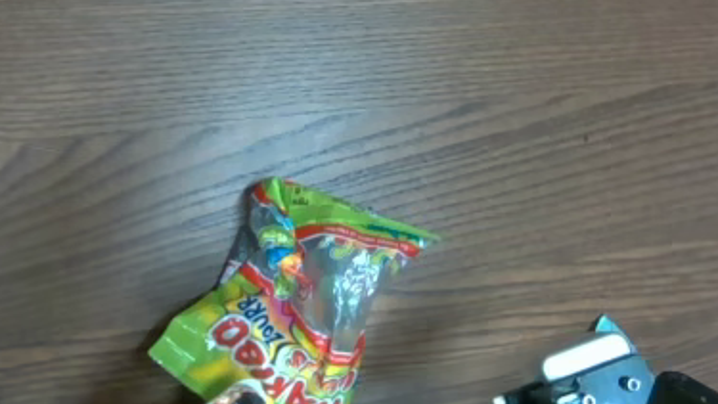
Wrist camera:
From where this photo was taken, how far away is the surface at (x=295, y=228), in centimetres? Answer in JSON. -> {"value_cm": 37.0}
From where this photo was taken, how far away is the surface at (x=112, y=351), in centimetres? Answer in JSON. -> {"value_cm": 37.8}
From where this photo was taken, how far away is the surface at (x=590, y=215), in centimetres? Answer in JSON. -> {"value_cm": 47.2}
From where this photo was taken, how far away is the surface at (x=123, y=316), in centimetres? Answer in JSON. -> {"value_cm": 38.1}
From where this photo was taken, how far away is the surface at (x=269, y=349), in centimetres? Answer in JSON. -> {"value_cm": 36.6}
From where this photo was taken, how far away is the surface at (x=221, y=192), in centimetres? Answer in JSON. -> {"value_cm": 39.8}
